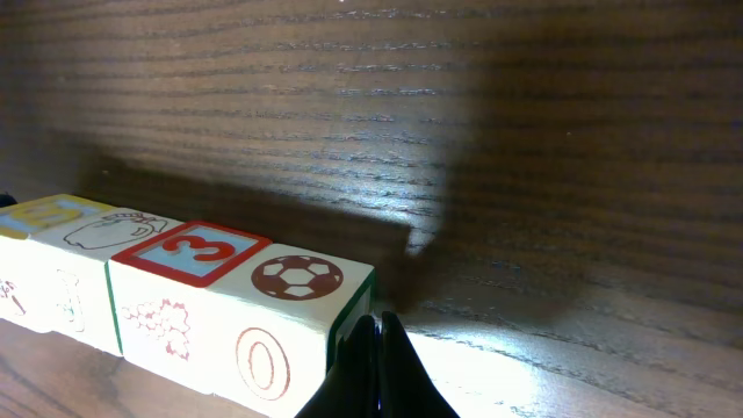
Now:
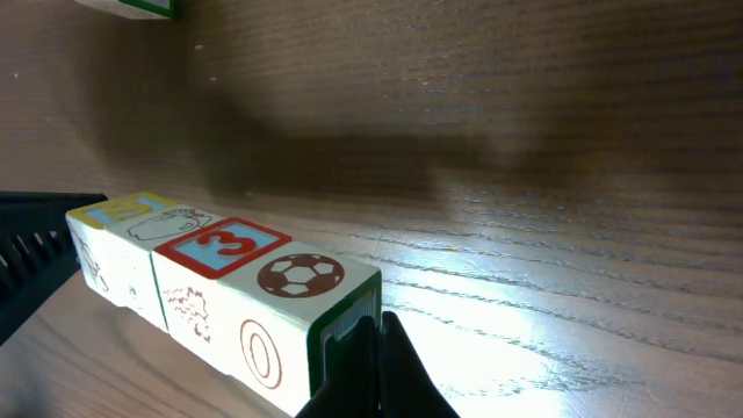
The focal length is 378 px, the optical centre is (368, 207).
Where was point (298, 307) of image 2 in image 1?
moved
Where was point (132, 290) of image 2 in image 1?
moved
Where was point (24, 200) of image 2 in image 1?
moved
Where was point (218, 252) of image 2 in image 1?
moved
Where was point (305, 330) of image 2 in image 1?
moved
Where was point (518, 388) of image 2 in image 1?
out of view
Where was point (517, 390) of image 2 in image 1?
out of view
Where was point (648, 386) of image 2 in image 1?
out of view
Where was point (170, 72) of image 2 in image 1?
out of view
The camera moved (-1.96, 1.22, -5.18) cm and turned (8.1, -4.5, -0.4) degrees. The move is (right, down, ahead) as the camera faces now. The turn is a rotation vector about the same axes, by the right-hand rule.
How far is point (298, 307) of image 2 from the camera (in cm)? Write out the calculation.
Match in image 1: it moved, so can't triangulate
Depth ≈ 8.7 cm
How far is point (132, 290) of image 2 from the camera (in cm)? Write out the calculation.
Match in image 1: it moved, so can't triangulate
Depth ≈ 12.5 cm
